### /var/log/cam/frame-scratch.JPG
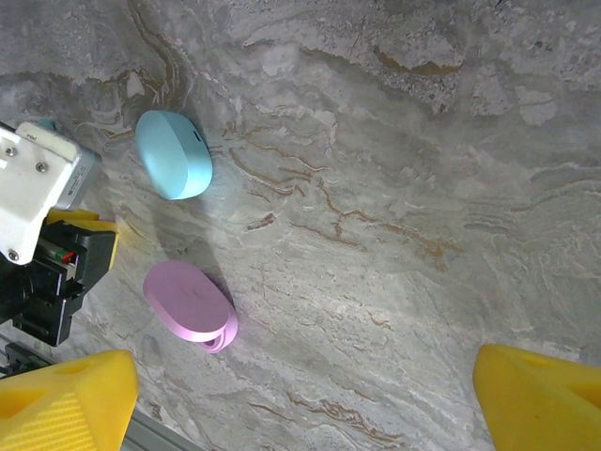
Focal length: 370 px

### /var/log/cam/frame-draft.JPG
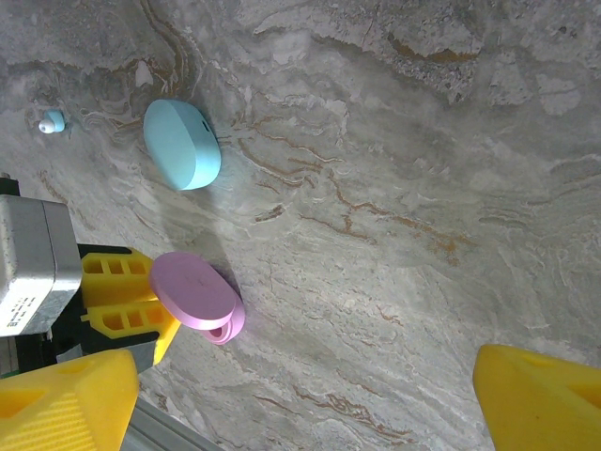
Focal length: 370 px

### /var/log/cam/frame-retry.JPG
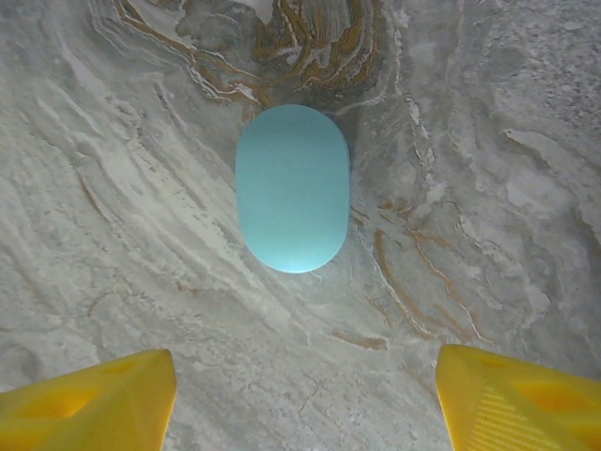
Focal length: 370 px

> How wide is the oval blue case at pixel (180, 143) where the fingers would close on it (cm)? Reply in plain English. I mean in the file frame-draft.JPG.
From the image, the width of the oval blue case at pixel (180, 143) is estimated at 4.2 cm.
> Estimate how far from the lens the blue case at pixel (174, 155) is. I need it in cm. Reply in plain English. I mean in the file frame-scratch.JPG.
The blue case at pixel (174, 155) lies at roughly 22.0 cm from the camera.
